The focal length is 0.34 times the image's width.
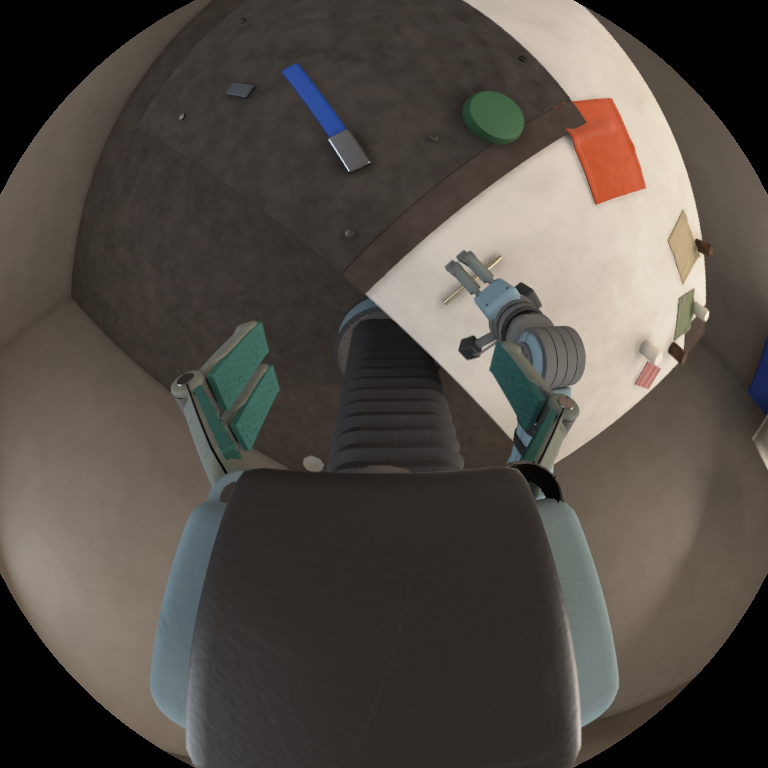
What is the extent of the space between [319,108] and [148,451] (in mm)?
2009

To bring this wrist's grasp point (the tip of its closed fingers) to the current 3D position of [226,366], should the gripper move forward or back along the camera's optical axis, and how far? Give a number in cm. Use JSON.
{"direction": "back", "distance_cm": 4.3}

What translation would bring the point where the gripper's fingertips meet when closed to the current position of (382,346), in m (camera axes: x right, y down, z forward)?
(-0.004, -0.110, 0.725)

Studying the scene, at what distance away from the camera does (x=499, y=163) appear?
305 mm

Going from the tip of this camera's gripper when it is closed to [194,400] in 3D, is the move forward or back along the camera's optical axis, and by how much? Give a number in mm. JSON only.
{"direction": "back", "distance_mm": 63}

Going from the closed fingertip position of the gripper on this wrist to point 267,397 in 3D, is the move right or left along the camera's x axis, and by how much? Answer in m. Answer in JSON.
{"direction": "left", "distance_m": 0.061}

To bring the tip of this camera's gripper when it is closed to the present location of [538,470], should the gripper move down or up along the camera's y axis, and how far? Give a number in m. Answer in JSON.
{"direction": "down", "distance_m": 0.034}

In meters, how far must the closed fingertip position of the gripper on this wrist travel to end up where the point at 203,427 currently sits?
0.092

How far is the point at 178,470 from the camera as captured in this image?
1.323 m

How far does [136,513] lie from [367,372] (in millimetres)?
1698

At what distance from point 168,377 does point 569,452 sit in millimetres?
2499

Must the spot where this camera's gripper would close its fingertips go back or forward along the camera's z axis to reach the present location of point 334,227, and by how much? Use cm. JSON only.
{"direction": "forward", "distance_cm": 25.5}

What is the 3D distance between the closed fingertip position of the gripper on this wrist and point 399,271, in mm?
371

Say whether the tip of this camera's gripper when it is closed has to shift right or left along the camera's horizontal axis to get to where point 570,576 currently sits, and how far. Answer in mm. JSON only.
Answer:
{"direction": "right", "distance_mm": 32}

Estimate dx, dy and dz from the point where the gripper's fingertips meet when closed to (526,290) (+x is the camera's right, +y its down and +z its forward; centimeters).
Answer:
(18.4, -10.5, 14.9)

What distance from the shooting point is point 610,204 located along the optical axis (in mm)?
310

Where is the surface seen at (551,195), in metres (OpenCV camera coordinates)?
(0.326, -0.367, 0.331)

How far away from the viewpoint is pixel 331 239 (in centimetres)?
40.0

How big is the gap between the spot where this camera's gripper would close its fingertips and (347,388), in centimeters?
58.9

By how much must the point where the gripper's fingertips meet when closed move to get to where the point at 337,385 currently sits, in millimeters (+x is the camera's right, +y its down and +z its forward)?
(-281, 24, 1417)
